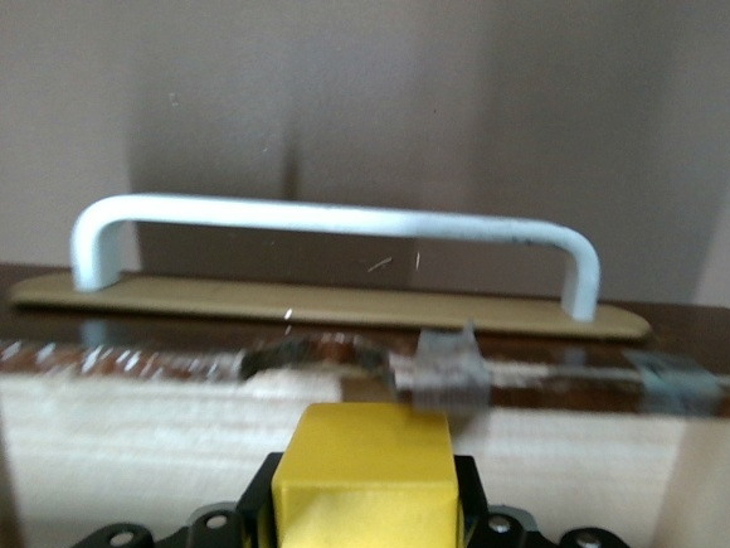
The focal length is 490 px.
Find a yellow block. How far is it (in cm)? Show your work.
Pixel: (366, 509)
Edge pixels: (273, 503), (461, 503)
Span in the image = 461 − 273 = 188 px
Physical span ≈ 5.0 cm
Distance = focal length × physical span / span in the image = 490 × 5.0 / 188 = 13.0 cm
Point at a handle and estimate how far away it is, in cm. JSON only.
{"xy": [335, 219], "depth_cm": 15.4}
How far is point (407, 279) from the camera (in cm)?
31.5
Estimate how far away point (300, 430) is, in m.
0.156
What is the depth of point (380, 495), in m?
0.136
